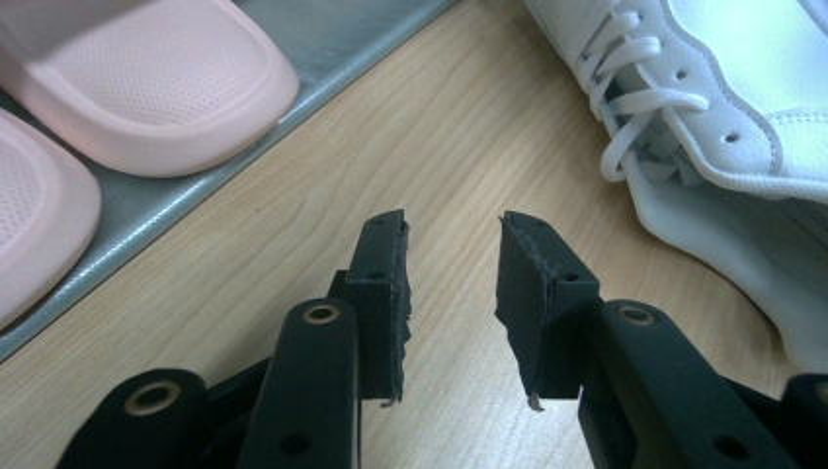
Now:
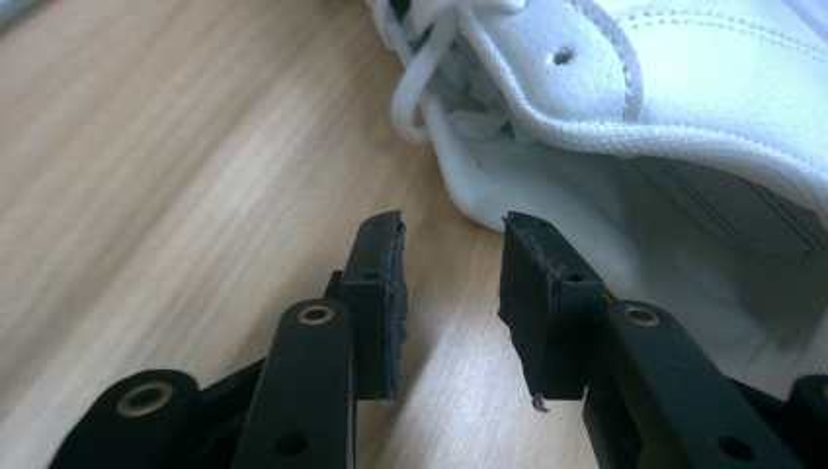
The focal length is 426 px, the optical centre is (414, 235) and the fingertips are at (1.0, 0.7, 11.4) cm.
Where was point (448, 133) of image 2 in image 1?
[639, 175]
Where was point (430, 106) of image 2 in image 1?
[628, 158]
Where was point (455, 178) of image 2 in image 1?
[646, 206]
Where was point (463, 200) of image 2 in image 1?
[650, 222]
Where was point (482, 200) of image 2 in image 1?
[661, 224]
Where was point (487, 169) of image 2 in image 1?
[664, 200]
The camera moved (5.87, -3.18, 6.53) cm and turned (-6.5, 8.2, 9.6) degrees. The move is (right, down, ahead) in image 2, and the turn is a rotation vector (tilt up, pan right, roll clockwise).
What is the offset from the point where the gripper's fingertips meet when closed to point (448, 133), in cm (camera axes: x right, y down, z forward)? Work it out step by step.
Match in image 1: (639, 175)
Lens distortion: small
Without the rotation = (639, 175) rotated by (6.5, -8.2, -9.6) degrees = (555, 99)
Disparity in x = 555 − 448 = 107 px
Pixels from centre = 555 − 414 = 141 px
Depth = (focal length × move right − pixels from centre × move ahead) / disparity = (426 × 5.87 − 141 × 6.53) / 107 = (2500.62 − 920.73) / 107 = 1579.89 / 107 = 14.8 cm
Right of the camera = (x − centre x) × depth / focal length = (448 − 414) × 14.8 / 426 = 1.2 cm
Down from the camera = (y − centre y) × depth / focal length = (133 − 235) × 14.8 / 426 = -3.5 cm
Offset = (right, down, depth) − fingertips = (1.2, -3.5, 14.8) − (1.0, 0.7, 11.4) = (0.2, -4.2, 3.4) cm
Between the fingers? no
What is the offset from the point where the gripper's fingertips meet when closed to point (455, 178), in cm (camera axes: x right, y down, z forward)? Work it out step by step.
Match in image 1: (646, 206)
Lens distortion: small
Without the rotation = (646, 206) rotated by (6.5, -8.2, -9.6) degrees = (564, 128)
Disparity in x = 564 − 455 = 109 px
Pixels from centre = 564 − 414 = 150 px
Depth = (focal length × move right − pixels from centre × move ahead) / disparity = (426 × 5.87 − 150 × 6.53) / 109 = (2500.62 − 979.5) / 109 = 1521.12 / 109 = 14.0 cm
Right of the camera = (x − centre x) × depth / focal length = (455 − 414) × 14.0 / 426 = 1.3 cm
Down from the camera = (y − centre y) × depth / focal length = (178 − 235) × 14.0 / 426 = -1.9 cm
Offset = (right, down, depth) − fingertips = (1.3, -1.9, 14.0) − (1.0, 0.7, 11.4) = (0.3, -2.6, 2.6) cm
Between the fingers? no
